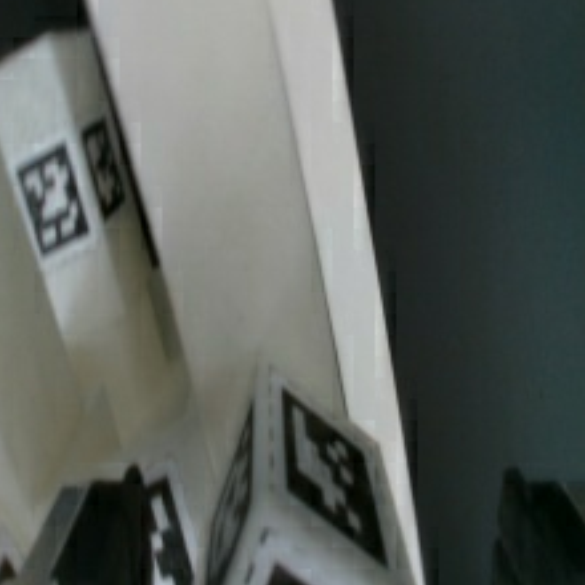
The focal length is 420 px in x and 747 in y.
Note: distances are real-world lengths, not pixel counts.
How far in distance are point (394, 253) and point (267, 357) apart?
0.386ft

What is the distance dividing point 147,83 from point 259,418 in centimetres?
4.1

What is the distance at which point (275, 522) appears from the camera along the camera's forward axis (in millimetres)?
62

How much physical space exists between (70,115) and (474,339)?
182 millimetres

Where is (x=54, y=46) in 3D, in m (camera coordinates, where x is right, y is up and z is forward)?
(-0.082, 0.048, 0.145)

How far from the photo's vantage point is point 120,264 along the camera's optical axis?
0.16 meters

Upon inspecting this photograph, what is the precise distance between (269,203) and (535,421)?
0.621 ft

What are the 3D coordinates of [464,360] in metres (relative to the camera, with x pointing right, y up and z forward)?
(0.084, -0.019, 0.206)

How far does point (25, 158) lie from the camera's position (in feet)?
0.49

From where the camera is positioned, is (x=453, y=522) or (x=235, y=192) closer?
(x=235, y=192)

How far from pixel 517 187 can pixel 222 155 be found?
0.16 metres

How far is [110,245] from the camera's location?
6.23 inches

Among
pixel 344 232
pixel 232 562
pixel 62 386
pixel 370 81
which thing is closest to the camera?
pixel 232 562

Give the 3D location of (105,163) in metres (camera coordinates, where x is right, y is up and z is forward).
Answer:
(-0.073, 0.028, 0.165)

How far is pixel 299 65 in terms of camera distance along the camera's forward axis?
14.5cm

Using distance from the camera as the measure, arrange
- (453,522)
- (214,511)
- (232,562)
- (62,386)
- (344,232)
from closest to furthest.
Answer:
(232,562)
(214,511)
(62,386)
(344,232)
(453,522)

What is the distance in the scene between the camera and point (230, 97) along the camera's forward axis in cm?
8.0

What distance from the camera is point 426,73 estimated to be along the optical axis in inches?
7.10

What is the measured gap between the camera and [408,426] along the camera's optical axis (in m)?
0.21

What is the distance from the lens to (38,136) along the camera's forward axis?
0.15m

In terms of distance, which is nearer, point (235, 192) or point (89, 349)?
point (235, 192)

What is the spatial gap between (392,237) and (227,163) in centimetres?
12.5

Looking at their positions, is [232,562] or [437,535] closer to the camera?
[232,562]
